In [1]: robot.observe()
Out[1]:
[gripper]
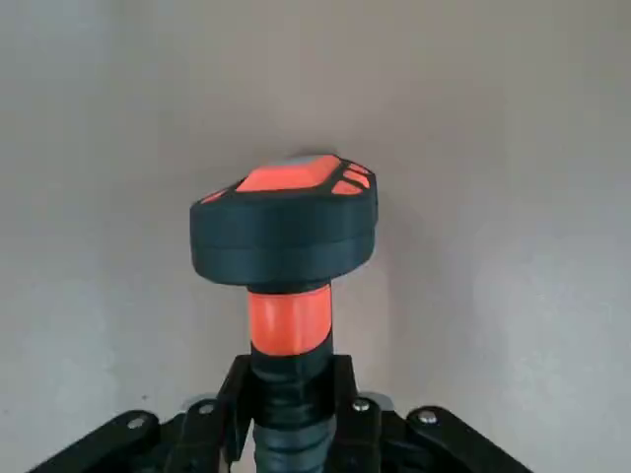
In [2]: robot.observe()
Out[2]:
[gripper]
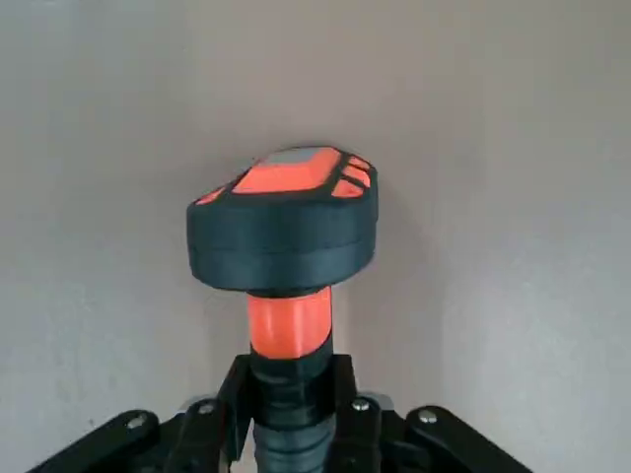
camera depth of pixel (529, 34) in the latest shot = 7.2 inches
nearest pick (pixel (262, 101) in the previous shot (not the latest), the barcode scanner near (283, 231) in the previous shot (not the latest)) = The barcode scanner near (283, 231) in the previous shot (not the latest)
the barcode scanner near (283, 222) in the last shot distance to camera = 4.3 inches
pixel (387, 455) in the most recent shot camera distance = 3.8 inches
